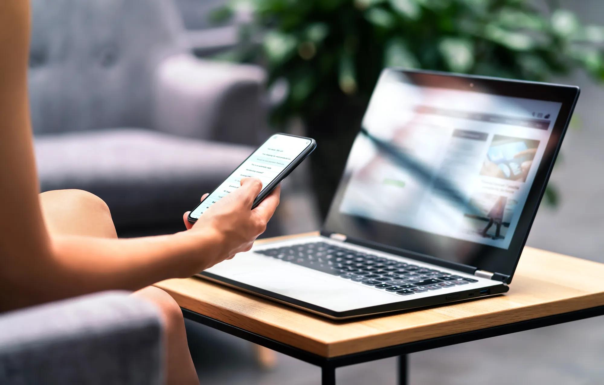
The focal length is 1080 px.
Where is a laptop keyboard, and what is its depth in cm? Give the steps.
Position in the image: (366, 267)
Edges: (254, 251), (477, 280)
Size in the image = sqrt((477 - 254)^2 + (280 - 251)^2) = 225 px
True size: about 24.9 cm
Distance from the camera = focal length * true size / size in the image = 1080 * 24.9 / 225 = 119.5 cm
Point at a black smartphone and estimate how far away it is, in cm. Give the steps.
Position in the image: (262, 169)
Edges: (187, 218), (311, 138)
Size in the image = sqrt((311 - 187)^2 + (218 - 138)^2) = 148 px
True size: about 15.9 cm
Distance from the camera = focal length * true size / size in the image = 1080 * 15.9 / 148 = 116.0 cm
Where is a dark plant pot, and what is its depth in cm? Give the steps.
Position in the image: (332, 146)
Edges: (321, 218), (343, 96)
Size in the image = sqrt((343 - 321)^2 + (218 - 96)^2) = 124 px
True size: about 31.3 cm
Distance from the camera = focal length * true size / size in the image = 1080 * 31.3 / 124 = 272.6 cm
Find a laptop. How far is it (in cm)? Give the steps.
Position in the image: (422, 198)
Edges: (280, 301), (573, 86)
Size in the image = sqrt((573 - 280)^2 + (301 - 86)^2) = 363 px
True size: about 41.6 cm
Distance from the camera = focal length * true size / size in the image = 1080 * 41.6 / 363 = 123.8 cm
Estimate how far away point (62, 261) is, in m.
0.90
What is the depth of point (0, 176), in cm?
85.5
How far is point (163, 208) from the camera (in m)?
2.00
